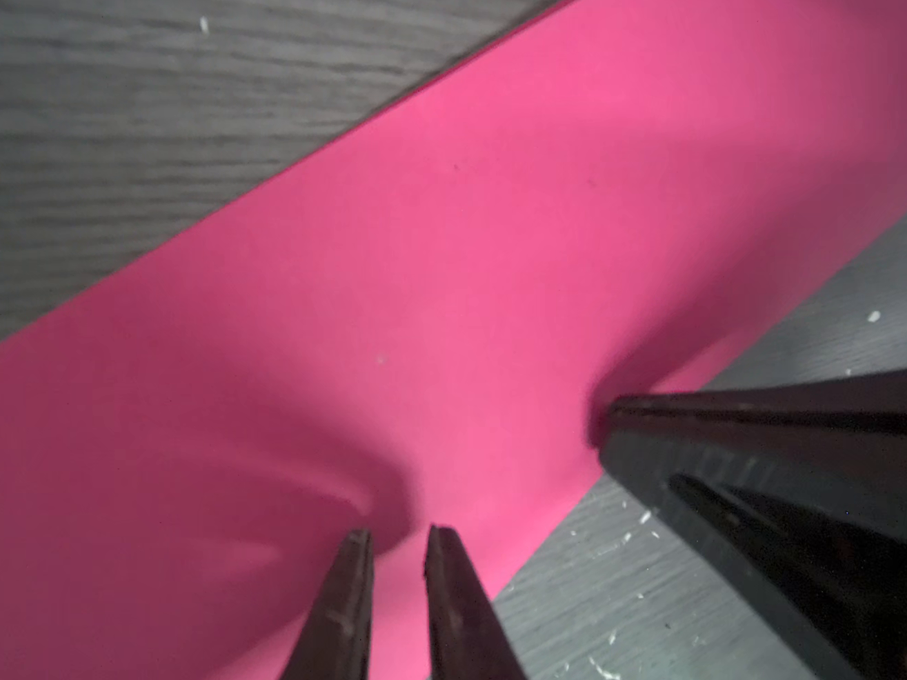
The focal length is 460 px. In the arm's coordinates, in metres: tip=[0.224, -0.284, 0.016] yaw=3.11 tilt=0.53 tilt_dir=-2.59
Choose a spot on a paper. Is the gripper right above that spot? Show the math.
Paper: at (434, 241)
Where the gripper would land: (388, 555)
Gap right in the image ~ 0.008 m
Gap up in the image ~ 0.060 m
Image right, in the arm's axes = (cos(yaw), sin(yaw)) = (cos(3.11), sin(3.11)) = (-1.000, 0.032)
Image up, in the arm's axes = (-sin(yaw), cos(yaw)) = (-0.032, -1.000)
Move = gap right * image right + gap up * image up = 0.008 * (-1.000, 0.032) + 0.060 * (-0.032, -1.000) = (-0.010, -0.060) m
New position = tip + move = (0.224, -0.284) + (-0.010, -0.060) = (0.214, -0.344) m
Distance to move = sqrt((-0.010)**2 + (-0.060)**2) = 0.061 m
Lined up (within 0.02 m)? 0.061 >= 0.02, so no
